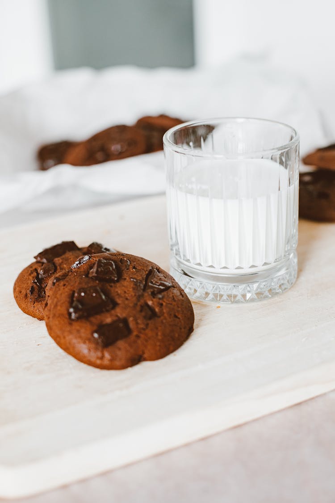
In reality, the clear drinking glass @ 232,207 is 74 mm wide.
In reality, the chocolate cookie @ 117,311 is 76 mm wide.
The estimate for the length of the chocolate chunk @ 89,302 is 22 mm.
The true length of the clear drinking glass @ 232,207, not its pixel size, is 104 mm.
